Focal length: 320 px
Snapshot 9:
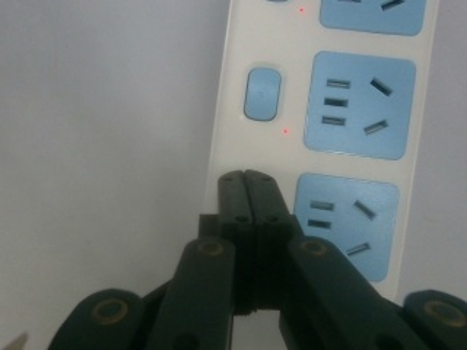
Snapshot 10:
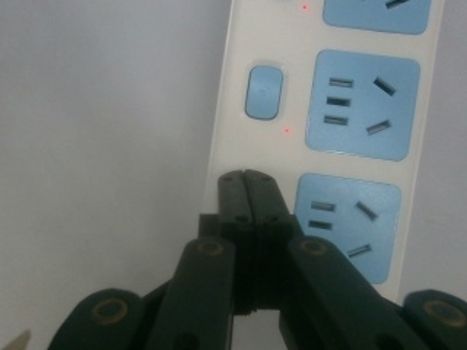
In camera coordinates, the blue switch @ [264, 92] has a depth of 110 mm.
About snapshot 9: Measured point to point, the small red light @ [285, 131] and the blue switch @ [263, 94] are 15 mm apart.
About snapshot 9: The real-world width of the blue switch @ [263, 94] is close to 11 mm.
